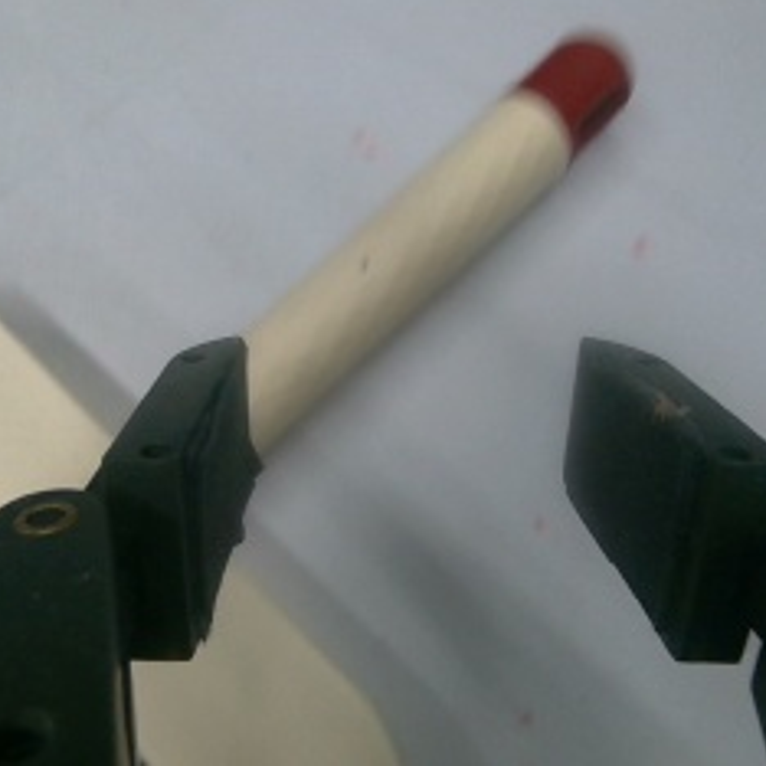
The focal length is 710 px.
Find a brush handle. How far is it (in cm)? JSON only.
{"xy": [489, 175], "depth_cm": 15.9}
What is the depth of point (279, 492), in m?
0.15
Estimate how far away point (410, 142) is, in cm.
18.6
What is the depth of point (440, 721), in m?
0.13
